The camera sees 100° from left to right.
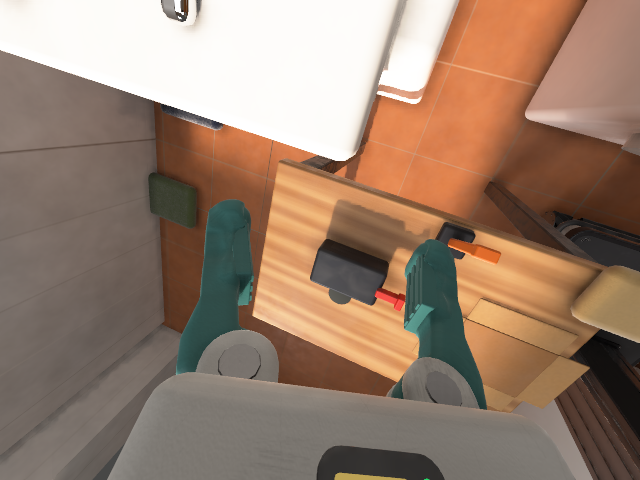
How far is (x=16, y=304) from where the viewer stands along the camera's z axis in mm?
1076

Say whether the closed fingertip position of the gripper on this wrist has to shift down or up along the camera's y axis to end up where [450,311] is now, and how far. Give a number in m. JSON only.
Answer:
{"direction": "down", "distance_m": 0.025}

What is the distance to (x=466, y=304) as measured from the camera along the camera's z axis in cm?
48.6

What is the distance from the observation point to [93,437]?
140.6 cm

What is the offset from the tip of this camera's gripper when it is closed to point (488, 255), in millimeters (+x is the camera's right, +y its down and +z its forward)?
(180, 18, 174)

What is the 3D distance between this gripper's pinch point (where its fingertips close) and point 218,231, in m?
0.050

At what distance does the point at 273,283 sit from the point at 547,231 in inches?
23.59

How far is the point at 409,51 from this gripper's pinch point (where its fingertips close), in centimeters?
22.6

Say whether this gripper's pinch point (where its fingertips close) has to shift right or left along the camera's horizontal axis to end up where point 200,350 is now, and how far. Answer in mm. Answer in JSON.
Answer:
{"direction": "left", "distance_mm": 34}

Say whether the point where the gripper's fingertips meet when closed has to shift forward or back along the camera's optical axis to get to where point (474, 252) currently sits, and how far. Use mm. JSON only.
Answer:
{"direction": "forward", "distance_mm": 179}

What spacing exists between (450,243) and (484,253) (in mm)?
118

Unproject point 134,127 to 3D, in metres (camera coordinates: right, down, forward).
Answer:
(-0.875, -0.531, 1.269)

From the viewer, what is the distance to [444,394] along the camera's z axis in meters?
0.066

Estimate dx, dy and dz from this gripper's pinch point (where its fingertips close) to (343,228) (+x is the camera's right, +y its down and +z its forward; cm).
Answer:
(3.8, -2.1, 37.8)

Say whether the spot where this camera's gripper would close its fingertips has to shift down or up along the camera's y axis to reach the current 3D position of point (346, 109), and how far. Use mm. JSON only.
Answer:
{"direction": "up", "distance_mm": 113}

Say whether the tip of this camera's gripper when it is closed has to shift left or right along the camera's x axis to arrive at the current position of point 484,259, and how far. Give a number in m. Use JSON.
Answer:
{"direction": "right", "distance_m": 0.177}

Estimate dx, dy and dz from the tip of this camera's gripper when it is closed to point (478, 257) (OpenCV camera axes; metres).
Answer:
(0.171, 0.020, 0.177)

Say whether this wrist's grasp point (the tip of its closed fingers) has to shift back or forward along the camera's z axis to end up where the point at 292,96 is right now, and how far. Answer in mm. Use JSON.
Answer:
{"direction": "forward", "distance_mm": 121}

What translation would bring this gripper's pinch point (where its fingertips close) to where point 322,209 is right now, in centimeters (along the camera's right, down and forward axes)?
(-0.1, -5.6, 37.6)
